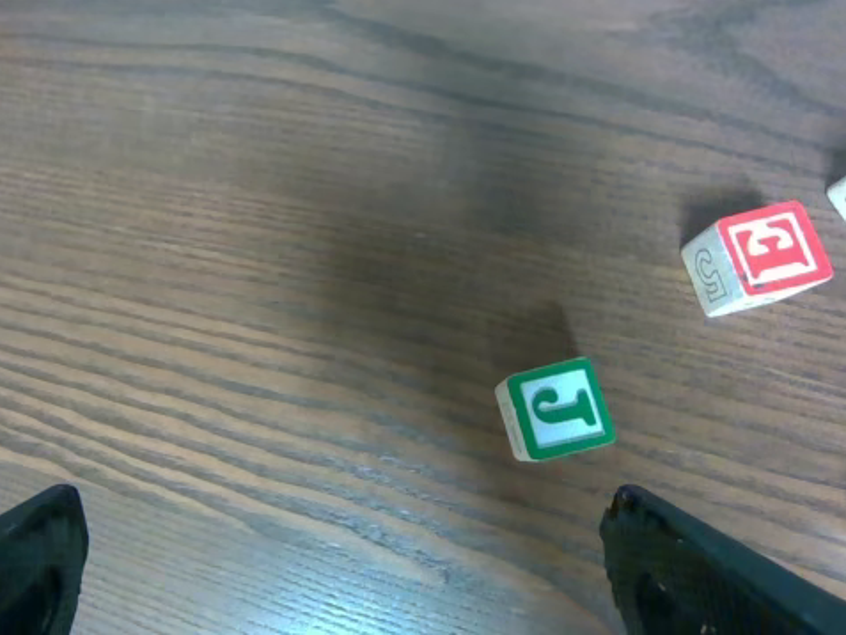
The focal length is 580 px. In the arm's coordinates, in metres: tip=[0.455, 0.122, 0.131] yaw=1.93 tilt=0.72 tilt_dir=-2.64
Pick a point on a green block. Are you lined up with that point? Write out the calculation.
Green block: at (550, 396)
Going straight down, the gripper lands at: (376, 490)
Gap right in the image ≈ 0.061 m
Gap up in the image ≈ 0.033 m
Image right, in the arm's axes = (cos(yaw), sin(yaw)) = (cos(1.93), sin(1.93)) = (-0.352, 0.936)
Image up, in the arm's axes = (-sin(yaw), cos(yaw)) = (-0.936, -0.352)
Move = gap right × image right + gap up × image up = 0.061 × (-0.352, 0.936) + 0.033 × (-0.936, -0.352) = (-0.052, 0.045) m
New position = tip + move = (0.455, 0.122) + (-0.052, 0.045) = (0.403, 0.167) m
Length of the move = √((-0.052)² + 0.045²) = 0.069 m
Lined up (within 0.02 m)? 0.069 ≥ 0.02, so no
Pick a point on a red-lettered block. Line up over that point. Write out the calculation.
Red-lettered block: at (754, 259)
Going straight down, the gripper lands at: (376, 490)
Gap right in the image ≈ 0.133 m
Gap up in the image ≈ 0.079 m
Image right, in the arm's axes = (cos(yaw), sin(yaw)) = (cos(1.93), sin(1.93)) = (-0.352, 0.936)
Image up, in the arm's axes = (-sin(yaw), cos(yaw)) = (-0.936, -0.352)
Move = gap right × image right + gap up × image up = 0.133 × (-0.352, 0.936) + 0.079 × (-0.936, -0.352) = (-0.121, 0.097) m
New position = tip + move = (0.455, 0.122) + (-0.121, 0.097) = (0.334, 0.219) m
Length of the move = √((-0.121)² + 0.097²) = 0.155 m
Lined up before moving (within 0.02 m)? 0.155 ≥ 0.02, so no
